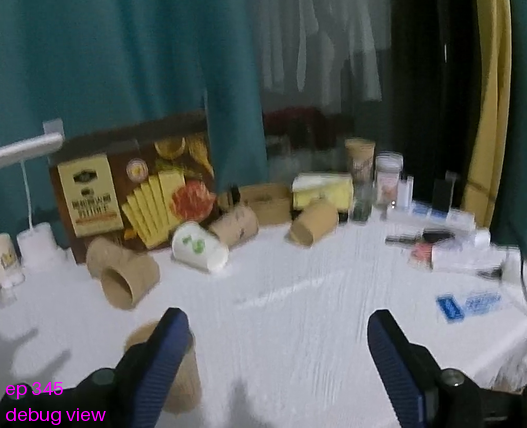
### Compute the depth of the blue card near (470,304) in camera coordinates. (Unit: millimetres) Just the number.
379

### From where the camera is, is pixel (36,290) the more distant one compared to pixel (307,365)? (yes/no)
Yes

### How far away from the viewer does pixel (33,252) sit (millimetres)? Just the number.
573

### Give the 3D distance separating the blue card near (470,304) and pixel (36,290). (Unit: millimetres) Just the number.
761

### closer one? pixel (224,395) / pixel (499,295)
pixel (224,395)

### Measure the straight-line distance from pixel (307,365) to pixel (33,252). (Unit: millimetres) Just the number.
618

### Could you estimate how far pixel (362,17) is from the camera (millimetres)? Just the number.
1237

